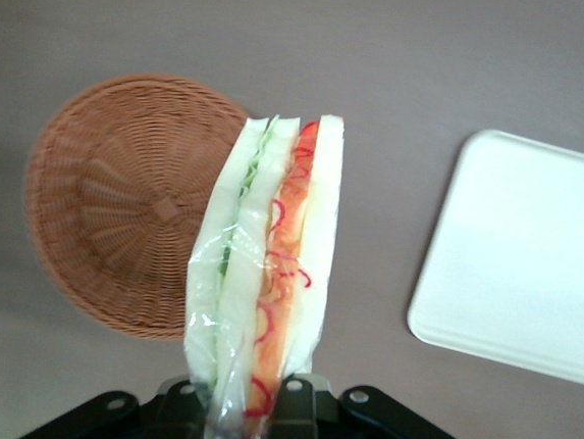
**Question:** distance from camera to the round dark-brown wicker basket near x=114, y=210? Not visible? Then just say "none".
**Answer:** 481 millimeters

**Question:** Depth reading at the sandwich? Not visible? Then just say "none".
**Answer:** 129 millimeters

**Question:** Where in the image can you see a cream tray? Not visible? Then just say "none".
**Answer:** x=528, y=249

